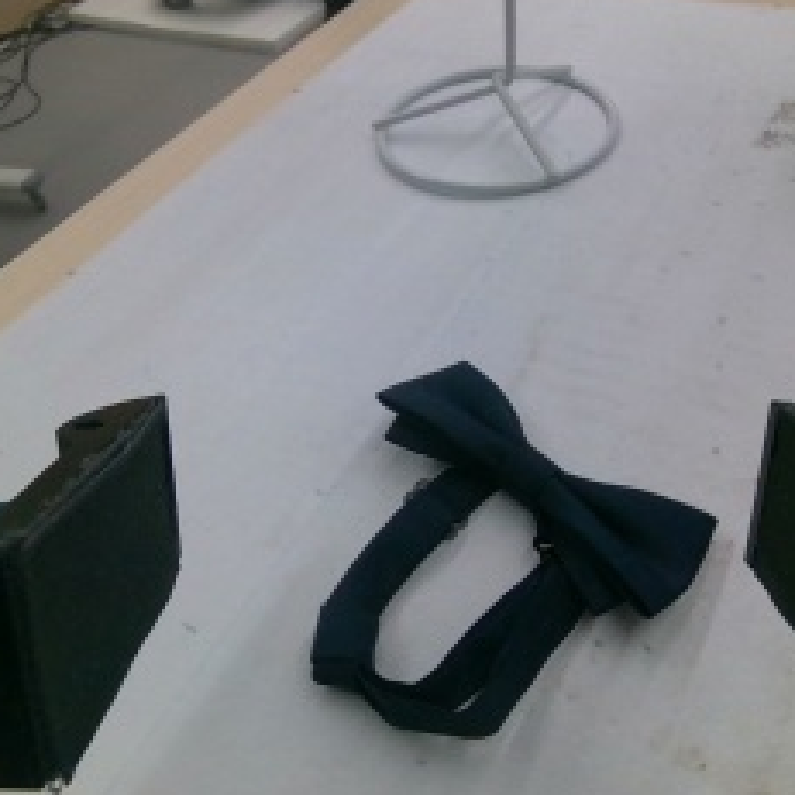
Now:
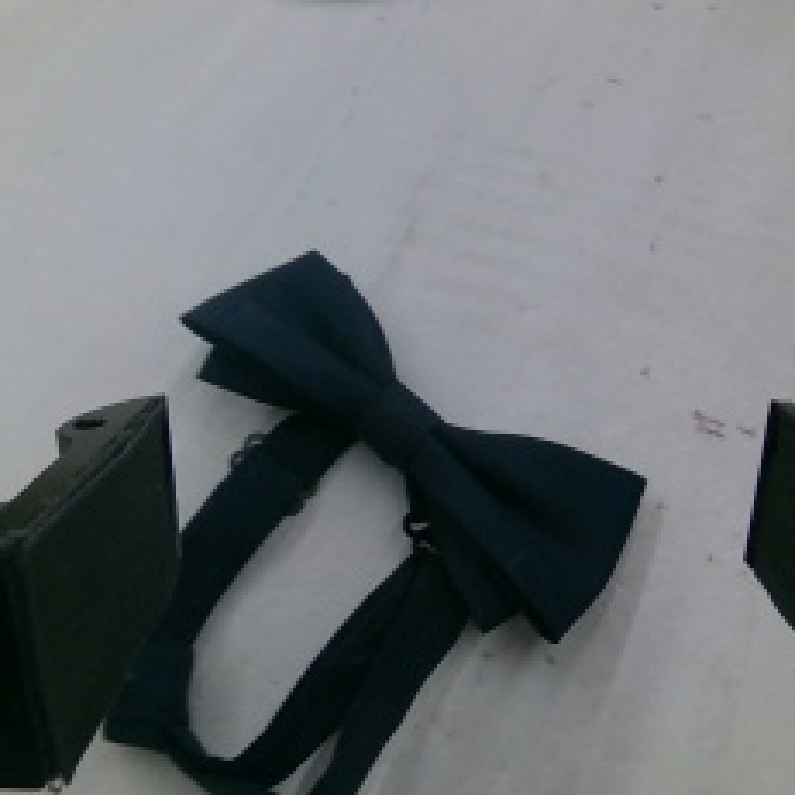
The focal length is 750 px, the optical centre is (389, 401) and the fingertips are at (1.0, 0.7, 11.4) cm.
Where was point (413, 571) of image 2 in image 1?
[541, 572]
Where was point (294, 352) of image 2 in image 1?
[454, 419]
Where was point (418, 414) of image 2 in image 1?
[544, 464]
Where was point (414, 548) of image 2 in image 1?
[542, 560]
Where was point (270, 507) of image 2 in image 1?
[432, 532]
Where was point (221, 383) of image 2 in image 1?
[400, 442]
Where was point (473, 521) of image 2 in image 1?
[587, 533]
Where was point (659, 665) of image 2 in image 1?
[733, 656]
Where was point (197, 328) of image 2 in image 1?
[387, 402]
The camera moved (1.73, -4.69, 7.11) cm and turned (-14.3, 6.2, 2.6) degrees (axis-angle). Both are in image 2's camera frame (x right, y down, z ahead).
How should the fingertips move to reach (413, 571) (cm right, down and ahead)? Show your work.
In image 1: (541, 572)
Lens distortion: small
With the camera's turn undone = (541, 572) rotated by (14.3, -6.2, -2.6) degrees = (458, 376)
Parallax in y = 376 - 571 = -195 px
Pixels from centre = 376 - 401 = -25 px
Depth = (focal length * move down - pixels from centre * move ahead) / parallax = (750 * (-4.69) - (-25) * 7.11) / (-195) = (-3517.5 - (-177.75)) / (-195) = -3339.75 / (-195) = 17.1 cm
Right of the camera = (x - centre x) * depth / focal length = (413 - 389) * 17.1 / 750 = 0.5 cm
Down from the camera = (y - centre y) * depth / focal length = (571 - 401) * 17.1 / 750 = 3.9 cm
Offset = (right, down, depth) - fingertips = (0.5, 3.9, 17.1) - (1.0, 0.7, 11.4) = (-0.5, 3.2, 5.7) cm
Between the fingers? no
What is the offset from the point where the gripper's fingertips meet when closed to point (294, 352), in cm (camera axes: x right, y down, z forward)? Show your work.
In image 1: (454, 419)
Lens distortion: small
With the camera's turn undone = (454, 419) rotated by (14.3, -6.2, -2.6) degrees = (369, 228)
Parallax in y = 228 - 352 = -124 px
Pixels from centre = 228 - 401 = -173 px
Depth = (focal length * move down - pixels from centre * move ahead) / parallax = (750 * (-4.69) - (-173) * 7.11) / (-124) = (-3517.5 - (-1230.03)) / (-124) = -2287.47 / (-124) = 18.4 cm
Right of the camera = (x - centre x) * depth / focal length = (294 - 389) * 18.4 / 750 = -2.3 cm
Down from the camera = (y - centre y) * depth / focal length = (352 - 401) * 18.4 / 750 = -1.2 cm
Offset = (right, down, depth) - fingertips = (-2.3, -1.2, 18.4) - (1.0, 0.7, 11.4) = (-3.3, -1.9, 7.0) cm
Between the fingers? no
